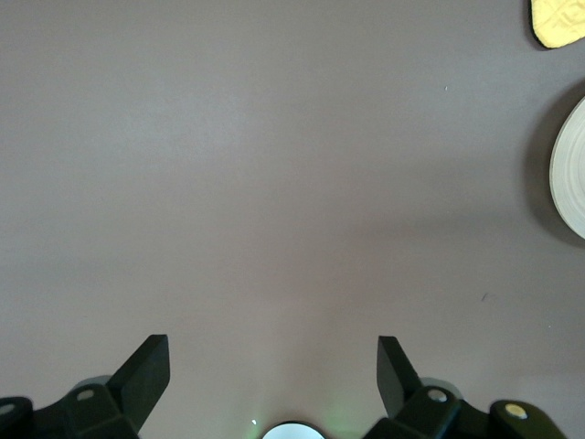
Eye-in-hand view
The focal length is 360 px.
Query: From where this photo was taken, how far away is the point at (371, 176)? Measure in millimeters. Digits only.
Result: 611
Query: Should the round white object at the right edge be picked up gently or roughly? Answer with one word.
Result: Gently
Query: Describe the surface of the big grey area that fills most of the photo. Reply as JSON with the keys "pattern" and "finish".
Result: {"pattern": "plain", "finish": "slightly shiny"}
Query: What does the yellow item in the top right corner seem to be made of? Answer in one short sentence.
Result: It looks like it is made of a soft material such as cloth or sponge.
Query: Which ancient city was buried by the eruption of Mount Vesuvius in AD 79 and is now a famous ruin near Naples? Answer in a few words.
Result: Pompeii, in Italy
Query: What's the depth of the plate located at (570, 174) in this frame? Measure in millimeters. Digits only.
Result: 572
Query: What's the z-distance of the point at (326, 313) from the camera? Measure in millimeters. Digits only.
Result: 673
